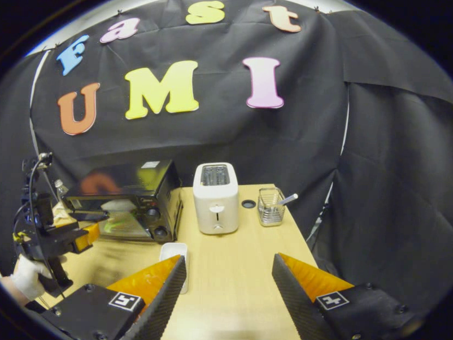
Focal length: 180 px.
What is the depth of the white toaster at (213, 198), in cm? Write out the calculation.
True size: about 11.1 cm
Edge pixels: (194, 199), (237, 197)
Size in pixels = sqrt((237 - 194)^2 + (199 - 197)^2) = 43 px
Depth = focal length * true size / size in pixels = 180 * 11.1 / 43 = 46.5 cm
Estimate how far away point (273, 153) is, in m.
0.79
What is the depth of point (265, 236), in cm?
48.2
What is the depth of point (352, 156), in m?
0.65
